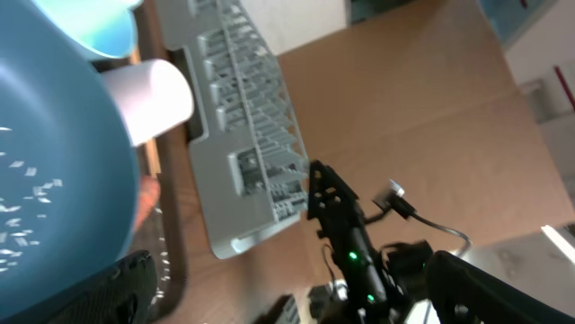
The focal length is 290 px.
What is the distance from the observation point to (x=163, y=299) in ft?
0.916

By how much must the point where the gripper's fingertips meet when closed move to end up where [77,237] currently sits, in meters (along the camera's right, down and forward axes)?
(-0.144, 0.017, 0.103)

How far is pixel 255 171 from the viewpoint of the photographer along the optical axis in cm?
40.9

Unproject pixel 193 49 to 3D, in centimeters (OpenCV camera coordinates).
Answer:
(-14.3, -16.9, 43.4)

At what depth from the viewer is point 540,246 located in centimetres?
278.2

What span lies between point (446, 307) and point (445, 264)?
1.2 cm

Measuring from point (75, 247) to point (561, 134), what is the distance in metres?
3.444

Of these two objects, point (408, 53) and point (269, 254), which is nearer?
point (269, 254)

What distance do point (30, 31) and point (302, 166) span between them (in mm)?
716

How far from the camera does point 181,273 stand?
0.305 meters

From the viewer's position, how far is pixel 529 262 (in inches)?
109.98

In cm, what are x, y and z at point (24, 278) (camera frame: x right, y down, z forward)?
(-15.6, 6.8, 17.0)

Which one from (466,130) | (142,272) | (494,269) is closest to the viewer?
(142,272)

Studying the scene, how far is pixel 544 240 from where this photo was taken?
2776mm

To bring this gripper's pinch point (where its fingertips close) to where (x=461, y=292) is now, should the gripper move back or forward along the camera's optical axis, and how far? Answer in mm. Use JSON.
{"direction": "back", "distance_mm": 22}

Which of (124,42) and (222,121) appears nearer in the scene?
(124,42)

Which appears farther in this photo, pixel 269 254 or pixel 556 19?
pixel 556 19

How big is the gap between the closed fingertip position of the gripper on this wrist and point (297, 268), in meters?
0.748

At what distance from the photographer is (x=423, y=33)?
0.969 meters

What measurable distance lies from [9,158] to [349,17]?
1031mm

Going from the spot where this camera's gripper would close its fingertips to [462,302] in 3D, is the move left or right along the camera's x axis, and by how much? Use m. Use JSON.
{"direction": "right", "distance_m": 0.045}

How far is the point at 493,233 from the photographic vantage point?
847 mm

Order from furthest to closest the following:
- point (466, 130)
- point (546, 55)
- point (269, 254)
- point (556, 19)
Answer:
point (546, 55) > point (556, 19) > point (466, 130) > point (269, 254)

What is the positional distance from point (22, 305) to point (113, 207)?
0.074 meters

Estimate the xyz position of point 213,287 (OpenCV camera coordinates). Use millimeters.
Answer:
(-98, 161, 376)

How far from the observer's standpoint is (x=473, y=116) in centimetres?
90.2

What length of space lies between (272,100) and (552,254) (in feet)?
10.977
